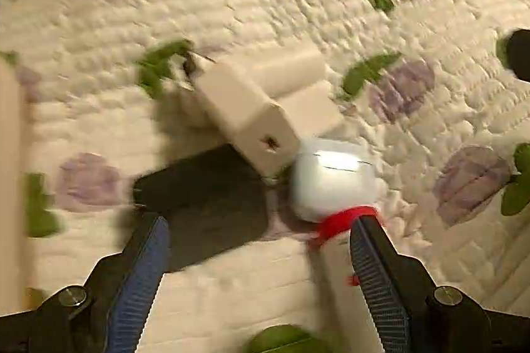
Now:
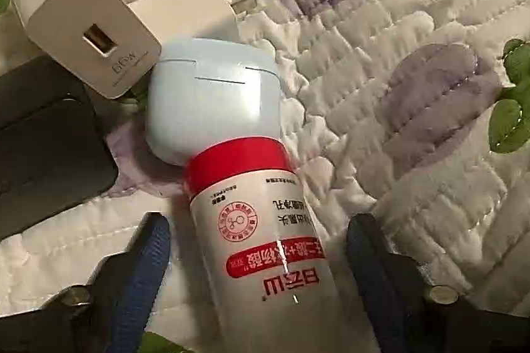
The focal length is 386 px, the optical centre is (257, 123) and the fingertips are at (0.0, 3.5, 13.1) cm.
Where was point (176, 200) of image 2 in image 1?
[309, 243]
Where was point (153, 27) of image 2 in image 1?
[297, 132]
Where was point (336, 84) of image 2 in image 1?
[409, 169]
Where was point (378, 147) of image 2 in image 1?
[434, 211]
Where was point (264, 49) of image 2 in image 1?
[362, 144]
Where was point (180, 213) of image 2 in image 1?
[312, 251]
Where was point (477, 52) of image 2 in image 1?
[498, 153]
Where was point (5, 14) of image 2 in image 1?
[162, 99]
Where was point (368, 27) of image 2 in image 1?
[431, 131]
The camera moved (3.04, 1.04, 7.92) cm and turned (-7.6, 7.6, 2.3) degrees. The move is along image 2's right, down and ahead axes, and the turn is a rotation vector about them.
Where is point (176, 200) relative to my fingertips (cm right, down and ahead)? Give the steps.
Same point in image 1: (309, 243)
Lens distortion: too large to triangulate
Estimated depth ≈ 12.8 cm
Right of the camera = (x - centre x) × depth / focal length = (176 - 257) × 12.8 / 386 = -2.7 cm
Down from the camera = (y - centre y) × depth / focal length = (200 - 123) × 12.8 / 386 = 2.6 cm
Offset = (right, down, depth) - fingertips = (-2.7, 2.6, 12.8) - (0.0, 3.5, 13.1) = (-2.7, -0.9, -0.3) cm
Is that point where the fingertips would close? maybe
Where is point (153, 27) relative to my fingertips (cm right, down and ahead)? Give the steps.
Same point in image 1: (297, 132)
Lens distortion: small
With the camera's turn undone = (297, 132) rotated by (7.6, -7.6, -2.3) degrees = (245, 80)
Shift in x = 245 - 153 = 92 px
Pixels from centre = 245 - 257 = -12 px
Depth = (focal length × move right - pixels from centre × move ahead) / shift = (386 × 3.04 - (-12) × 7.92) / 92 = (1173.44 - (-95.04)) / 92 = 1268.48 / 92 = 13.8 cm
Right of the camera ≈ -3.8 cm
Down from the camera ≈ -3.6 cm
Offset = (right, down, depth) - fingertips = (-3.8, -3.6, 13.8) - (0.0, 3.5, 13.1) = (-3.8, -7.1, 0.7) cm
Is that point where the fingertips would close? no
